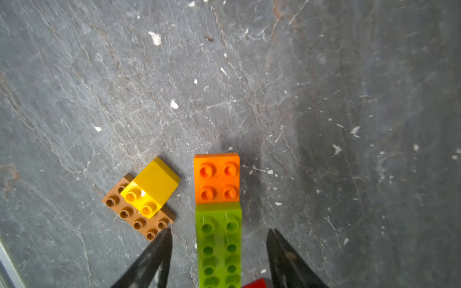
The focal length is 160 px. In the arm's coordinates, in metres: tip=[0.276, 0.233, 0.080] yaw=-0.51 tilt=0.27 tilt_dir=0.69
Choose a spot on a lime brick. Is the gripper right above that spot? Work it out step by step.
Lime brick: pixel (218, 217)
Spot straight below the gripper: (221, 225)
Error right in the image ≈ -0.002 m
Error up in the image ≈ 0.005 m
Image right, in the arm's axes = (cos(yaw), sin(yaw)) = (cos(-0.51), sin(-0.51)) = (0.873, -0.488)
Image up, in the arm's axes = (-sin(yaw), cos(yaw)) = (0.488, 0.873)
Move = error right * image right + error up * image up = -0.002 * (0.873, -0.488) + 0.005 * (0.488, 0.873) = (0.001, 0.005) m
New position = tip + move = (0.276, 0.233) + (0.001, 0.005) = (0.277, 0.238) m
Length of the move = sqrt(0.001^2 + 0.005^2) = 0.005 m
Lined up (within 0.02 m)? 0.005 < 0.02, so yes
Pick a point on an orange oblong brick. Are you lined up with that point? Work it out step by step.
Orange oblong brick: pixel (216, 168)
Spot straight below the gripper: (221, 225)
Error right in the image ≈ -0.002 m
Error up in the image ≈ 0.032 m
Image right, in the arm's axes = (cos(yaw), sin(yaw)) = (cos(-0.51), sin(-0.51)) = (0.873, -0.488)
Image up, in the arm's axes = (-sin(yaw), cos(yaw)) = (0.488, 0.873)
Move = error right * image right + error up * image up = -0.002 * (0.873, -0.488) + 0.032 * (0.488, 0.873) = (0.014, 0.029) m
New position = tip + move = (0.276, 0.233) + (0.014, 0.029) = (0.290, 0.262) m
Length of the move = sqrt(0.014^2 + 0.029^2) = 0.032 m
Lined up (within 0.02 m)? 0.032 >= 0.02, so no
